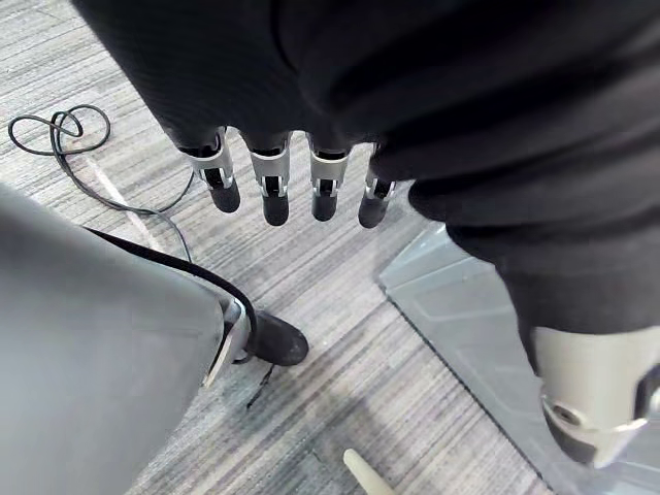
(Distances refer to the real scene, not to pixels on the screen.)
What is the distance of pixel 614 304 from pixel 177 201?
0.564 meters

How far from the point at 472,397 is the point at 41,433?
22.84 inches

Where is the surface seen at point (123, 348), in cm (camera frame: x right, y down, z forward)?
(-9.0, 3.8, 13.0)

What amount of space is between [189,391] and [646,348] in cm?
19.6

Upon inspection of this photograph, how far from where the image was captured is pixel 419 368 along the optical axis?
534mm

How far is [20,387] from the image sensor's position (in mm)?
98

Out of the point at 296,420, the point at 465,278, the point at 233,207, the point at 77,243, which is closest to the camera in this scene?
the point at 77,243

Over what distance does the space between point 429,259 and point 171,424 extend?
0.326m

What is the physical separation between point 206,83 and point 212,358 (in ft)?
0.587

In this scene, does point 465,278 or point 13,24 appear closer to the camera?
point 465,278

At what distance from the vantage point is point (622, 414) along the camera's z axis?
0.301 ft

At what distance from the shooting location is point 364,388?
19.87 inches

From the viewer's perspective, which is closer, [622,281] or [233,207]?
[622,281]

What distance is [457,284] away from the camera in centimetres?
38.7

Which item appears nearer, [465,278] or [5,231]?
[5,231]

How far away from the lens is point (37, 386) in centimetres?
10.2

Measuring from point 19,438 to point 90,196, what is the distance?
509mm

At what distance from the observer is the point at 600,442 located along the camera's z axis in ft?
0.333

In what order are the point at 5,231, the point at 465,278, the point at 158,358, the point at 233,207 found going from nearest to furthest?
the point at 5,231, the point at 158,358, the point at 233,207, the point at 465,278

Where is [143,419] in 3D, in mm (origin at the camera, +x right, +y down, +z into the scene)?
(-90, 75, 144)

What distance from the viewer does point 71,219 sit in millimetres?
475

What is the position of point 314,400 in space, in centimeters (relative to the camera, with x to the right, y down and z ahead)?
(-3.9, 22.2, 48.3)

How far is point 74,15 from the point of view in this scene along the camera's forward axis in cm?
56.1
